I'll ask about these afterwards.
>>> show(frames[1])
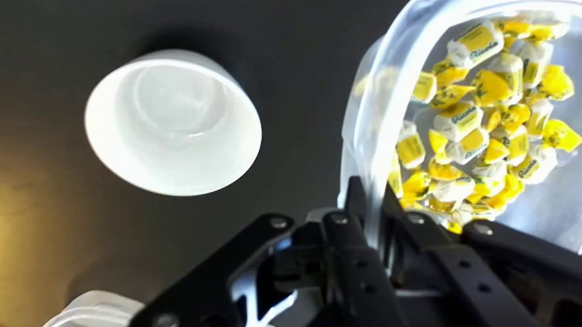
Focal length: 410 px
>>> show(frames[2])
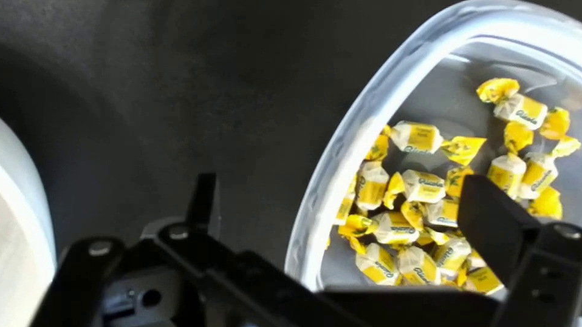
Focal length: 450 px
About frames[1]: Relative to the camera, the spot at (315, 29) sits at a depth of 42.9 cm.
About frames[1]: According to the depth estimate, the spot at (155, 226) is 58.5 cm from the camera.
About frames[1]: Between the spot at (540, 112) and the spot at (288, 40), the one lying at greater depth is the spot at (288, 40).
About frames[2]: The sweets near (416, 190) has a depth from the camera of 23.7 cm.
